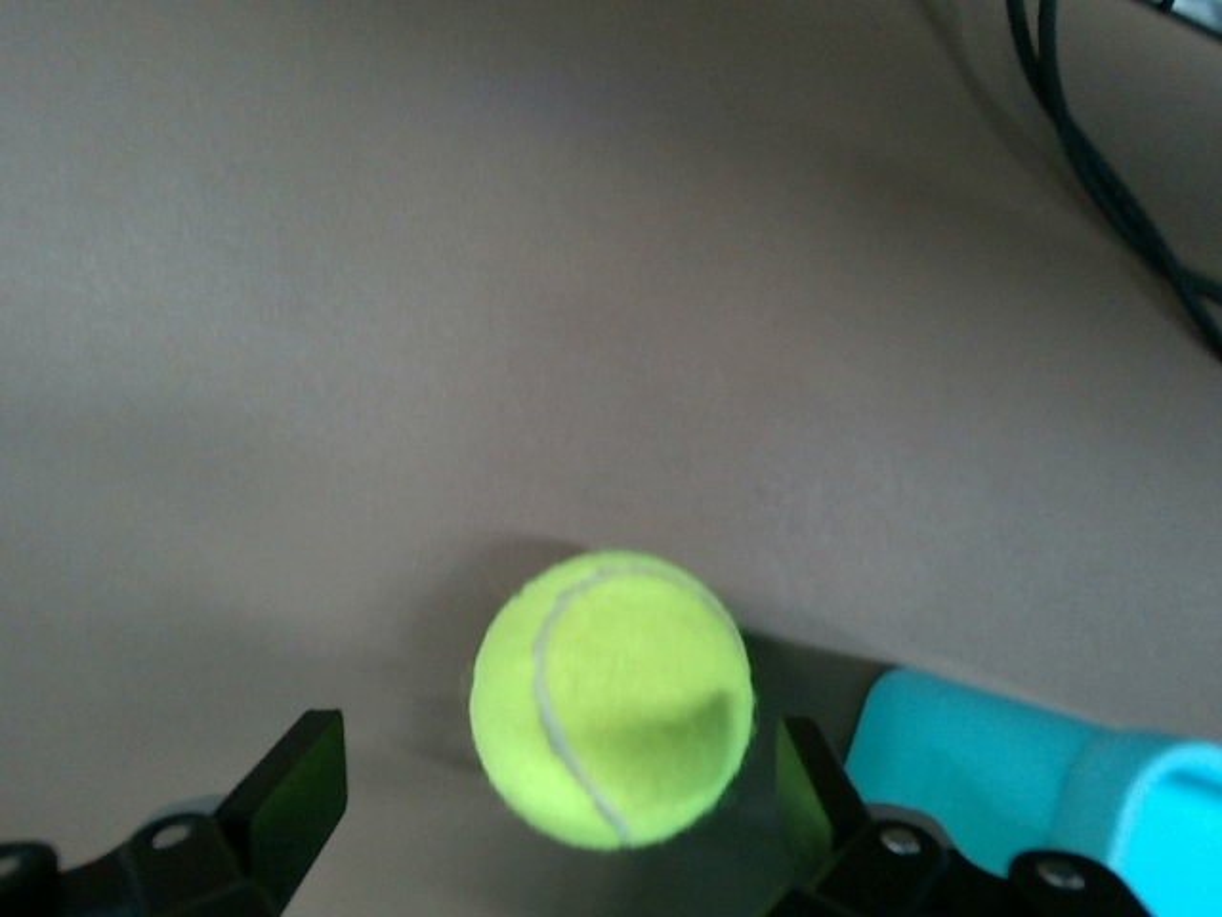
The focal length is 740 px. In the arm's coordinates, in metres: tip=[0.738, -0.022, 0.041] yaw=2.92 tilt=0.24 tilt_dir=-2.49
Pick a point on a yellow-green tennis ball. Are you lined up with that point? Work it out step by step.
Yellow-green tennis ball: at (613, 702)
Where the gripper would land: (567, 730)
Offset right in the picture ≈ 0.008 m
Offset up in the picture ≈ 0.009 m
Picture right, in the arm's axes = (cos(yaw), sin(yaw)) = (cos(2.92), sin(2.92)) = (-0.976, 0.220)
Picture up, in the arm's axes = (-sin(yaw), cos(yaw)) = (-0.220, -0.976)
Move = offset right × picture right + offset up × picture up = 0.008 × (-0.976, 0.220) + 0.009 × (-0.220, -0.976) = (-0.010, -0.007) m
Goal = tip + move = (0.738, -0.022) + (-0.010, -0.007) = (0.728, -0.029) m
Length of the move = √((-0.010)² + (-0.007)²) = 0.012 m
Lined up (within 0.02 m)? 0.012 < 0.02, so yes
